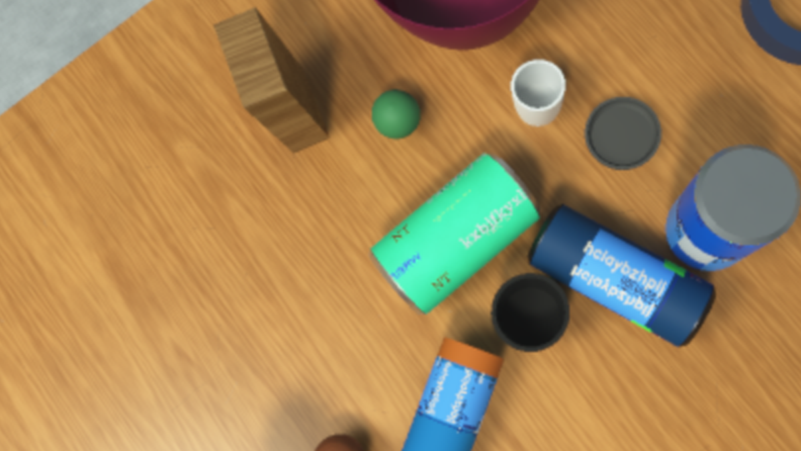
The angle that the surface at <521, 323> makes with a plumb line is 90 degrees.
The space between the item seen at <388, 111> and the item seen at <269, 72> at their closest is 4.1cm.
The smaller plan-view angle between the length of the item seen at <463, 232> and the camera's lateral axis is 39 degrees.
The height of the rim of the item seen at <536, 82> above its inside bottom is 3.8cm.
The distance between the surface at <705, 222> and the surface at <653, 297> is 8.1cm.
